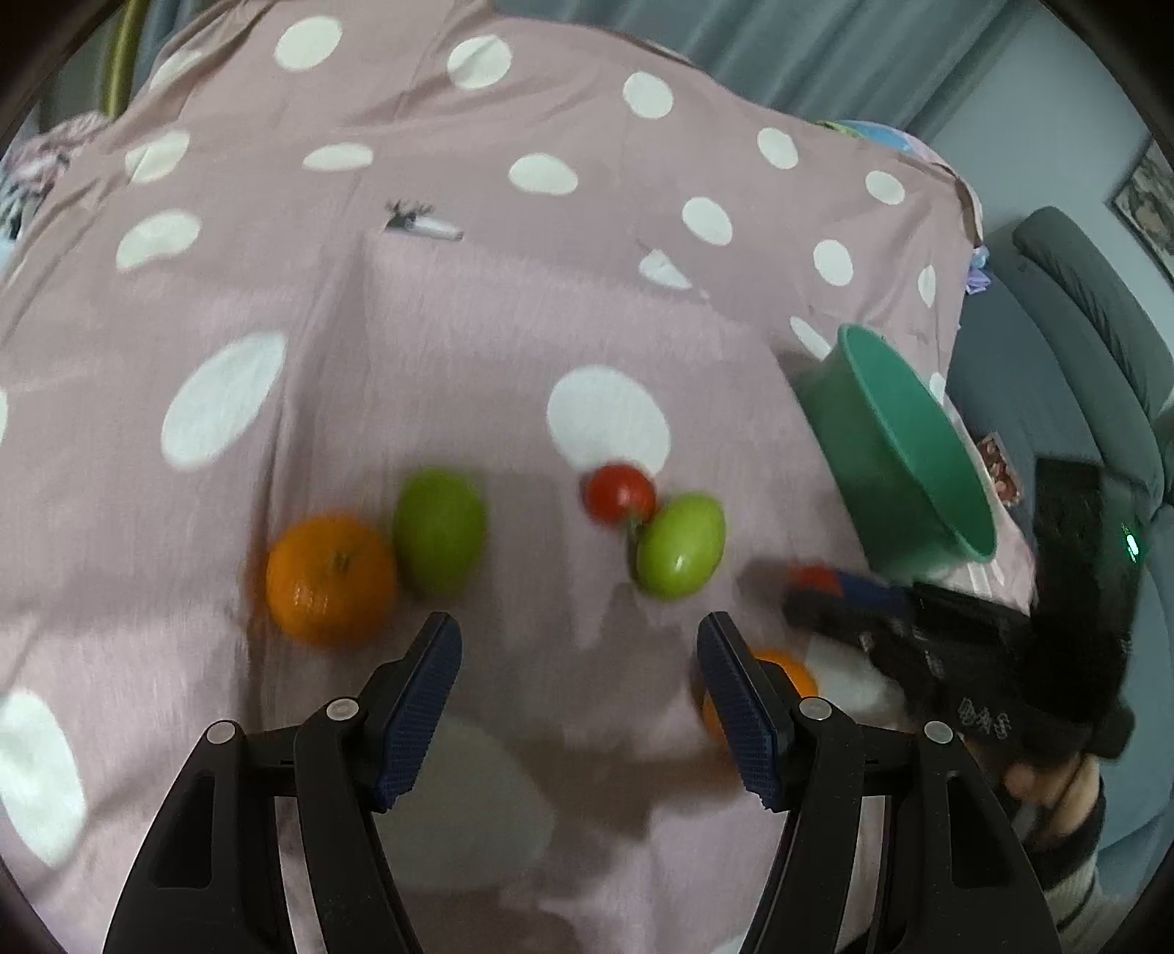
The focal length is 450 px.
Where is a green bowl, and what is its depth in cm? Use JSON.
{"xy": [918, 456], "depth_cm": 34.2}
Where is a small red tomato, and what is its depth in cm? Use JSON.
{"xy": [618, 494], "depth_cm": 19.1}
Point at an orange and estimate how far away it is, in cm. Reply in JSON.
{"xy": [331, 580], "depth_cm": 11.2}
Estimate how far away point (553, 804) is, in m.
0.121
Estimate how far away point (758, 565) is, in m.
0.220
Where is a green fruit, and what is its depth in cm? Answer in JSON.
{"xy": [439, 533], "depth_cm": 14.1}
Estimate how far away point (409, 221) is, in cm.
26.5
